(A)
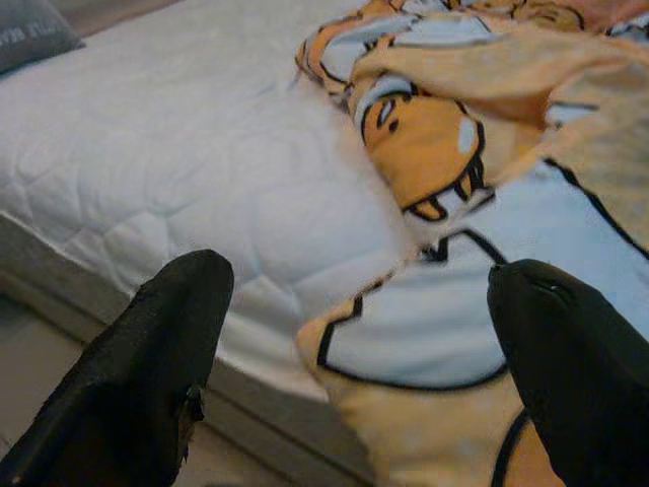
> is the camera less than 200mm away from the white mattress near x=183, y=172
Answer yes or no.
No
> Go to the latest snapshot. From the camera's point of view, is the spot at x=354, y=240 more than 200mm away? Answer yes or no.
Yes
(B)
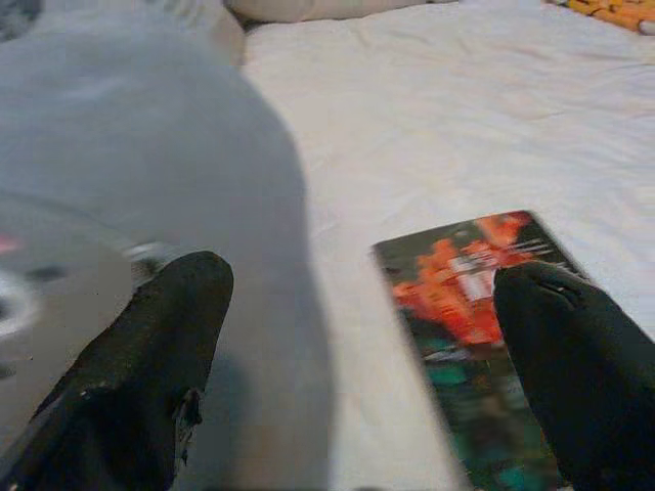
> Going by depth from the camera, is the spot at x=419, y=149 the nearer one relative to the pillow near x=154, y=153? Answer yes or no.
No
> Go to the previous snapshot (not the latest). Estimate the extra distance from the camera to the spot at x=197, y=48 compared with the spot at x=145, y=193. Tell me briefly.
Just about 361mm.
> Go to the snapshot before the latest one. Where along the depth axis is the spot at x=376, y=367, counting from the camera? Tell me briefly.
237mm, roughly.
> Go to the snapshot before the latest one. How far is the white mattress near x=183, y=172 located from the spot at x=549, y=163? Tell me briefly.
approx 381mm
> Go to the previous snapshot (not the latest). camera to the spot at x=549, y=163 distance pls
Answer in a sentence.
Its depth is about 258mm.
